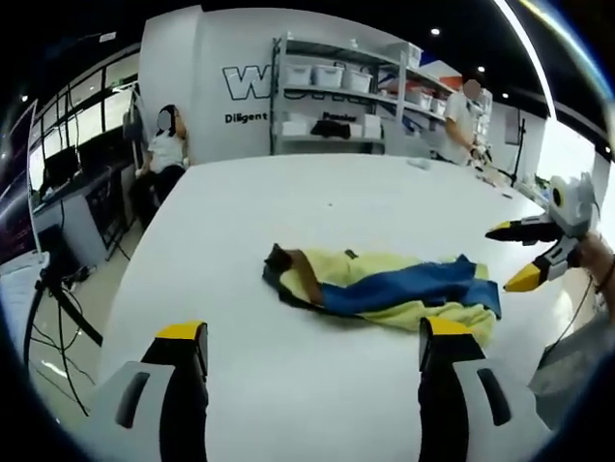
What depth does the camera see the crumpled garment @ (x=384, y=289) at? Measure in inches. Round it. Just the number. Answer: 9
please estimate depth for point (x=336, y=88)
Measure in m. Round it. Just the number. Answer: 1.72
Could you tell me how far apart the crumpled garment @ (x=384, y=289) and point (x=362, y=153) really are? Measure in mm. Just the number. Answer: 2796
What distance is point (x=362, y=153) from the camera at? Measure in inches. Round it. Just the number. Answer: 106
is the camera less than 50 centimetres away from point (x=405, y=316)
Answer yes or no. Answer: Yes.
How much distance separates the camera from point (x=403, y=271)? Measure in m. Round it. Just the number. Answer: 0.26
